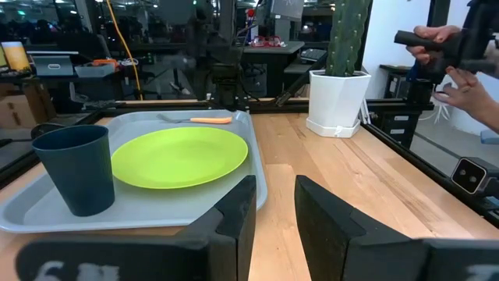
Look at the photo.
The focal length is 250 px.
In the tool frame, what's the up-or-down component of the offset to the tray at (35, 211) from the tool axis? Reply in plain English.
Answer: 15.0cm down.
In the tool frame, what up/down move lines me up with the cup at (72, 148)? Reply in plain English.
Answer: Move 4.7cm down.
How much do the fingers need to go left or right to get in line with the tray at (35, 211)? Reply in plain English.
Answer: It's 30.7cm left.
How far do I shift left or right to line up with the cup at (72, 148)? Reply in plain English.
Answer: Roughly 21.4cm left.
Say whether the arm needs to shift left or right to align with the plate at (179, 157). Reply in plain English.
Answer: It's left for the plate at (179, 157).
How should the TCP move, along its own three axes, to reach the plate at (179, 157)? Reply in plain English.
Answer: It's 15.0cm left, 13.6cm down and 35.0cm forward.
